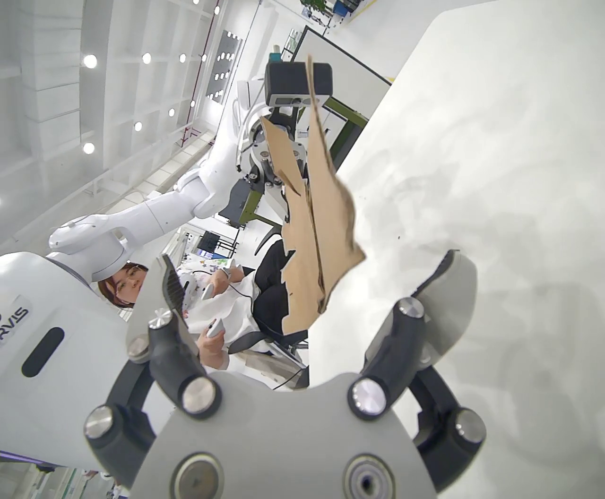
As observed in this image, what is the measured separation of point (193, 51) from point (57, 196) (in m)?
4.204

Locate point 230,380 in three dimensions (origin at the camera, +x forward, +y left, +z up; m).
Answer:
(0.061, 0.020, -0.041)

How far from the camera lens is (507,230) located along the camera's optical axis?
193 millimetres

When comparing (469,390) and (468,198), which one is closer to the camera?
(469,390)

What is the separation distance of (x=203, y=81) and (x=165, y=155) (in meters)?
2.076

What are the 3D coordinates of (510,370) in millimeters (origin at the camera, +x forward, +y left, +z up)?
(153, -159, -104)

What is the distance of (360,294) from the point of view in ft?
1.169

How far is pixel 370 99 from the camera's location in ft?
4.255

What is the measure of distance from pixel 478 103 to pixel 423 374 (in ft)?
1.122

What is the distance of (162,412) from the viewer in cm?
34.2

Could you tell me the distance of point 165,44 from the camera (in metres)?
4.231

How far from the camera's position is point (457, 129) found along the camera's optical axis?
0.287 meters

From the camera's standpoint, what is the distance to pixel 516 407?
0.140m

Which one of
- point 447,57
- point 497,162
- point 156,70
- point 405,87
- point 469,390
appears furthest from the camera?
point 156,70

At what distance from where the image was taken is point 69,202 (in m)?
3.691

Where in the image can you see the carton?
(326,213)

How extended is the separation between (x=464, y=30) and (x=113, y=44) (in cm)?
530.2

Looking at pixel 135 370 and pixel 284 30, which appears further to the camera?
pixel 284 30
